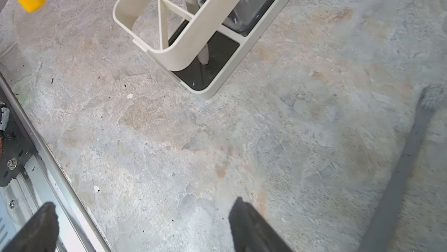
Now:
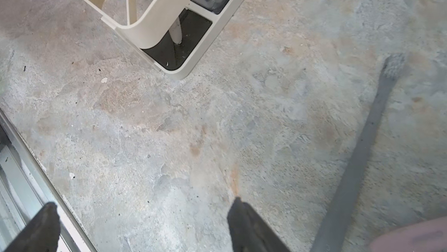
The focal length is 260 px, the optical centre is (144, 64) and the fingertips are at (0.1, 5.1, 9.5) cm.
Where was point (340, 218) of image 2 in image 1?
out of view
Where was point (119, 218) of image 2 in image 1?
[143, 235]
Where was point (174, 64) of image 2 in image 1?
[200, 84]
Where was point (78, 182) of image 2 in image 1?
[103, 196]
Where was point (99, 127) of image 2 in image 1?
[123, 143]
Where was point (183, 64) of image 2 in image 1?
[210, 84]
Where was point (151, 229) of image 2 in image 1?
[175, 248]
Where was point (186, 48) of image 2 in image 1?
[212, 69]
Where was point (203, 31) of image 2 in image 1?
[230, 53]
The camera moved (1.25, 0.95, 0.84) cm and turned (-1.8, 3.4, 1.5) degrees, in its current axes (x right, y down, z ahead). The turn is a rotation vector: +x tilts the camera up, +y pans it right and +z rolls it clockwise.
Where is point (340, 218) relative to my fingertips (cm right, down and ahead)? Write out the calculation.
Same point in image 1: out of view, so can't triangulate
Estimated depth: about 19.4 cm
Right of the camera: about 14.7 cm
Down from the camera: about 10.7 cm
Offset = (right, down, depth) - fingertips = (14.7, 10.7, 19.4) - (0.1, 5.1, 9.5) = (14.6, 5.6, 9.9) cm
Between the fingers? no
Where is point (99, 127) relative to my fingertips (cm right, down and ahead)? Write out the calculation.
Same point in image 1: (123, 143)
Lens distortion: small
Without the rotation = (123, 143) rotated by (1.8, -3.4, -1.5) degrees = (110, 135)
Parallax in x = 110 - 99 = 11 px
Pixels from centre = 110 - 144 = -34 px
Depth = (focal length * move right - pixels from centre * move ahead) / parallax = (260 * 1.25 - (-34) * 0.84) / 11 = (325 - (-28.56)) / 11 = 353.56 / 11 = 32.1 cm
Right of the camera: about -5.6 cm
Down from the camera: about 7.2 cm
Offset = (right, down, depth) - fingertips = (-5.6, 7.2, 32.1) - (0.1, 5.1, 9.5) = (-5.7, 2.1, 22.6) cm
Between the fingers? no
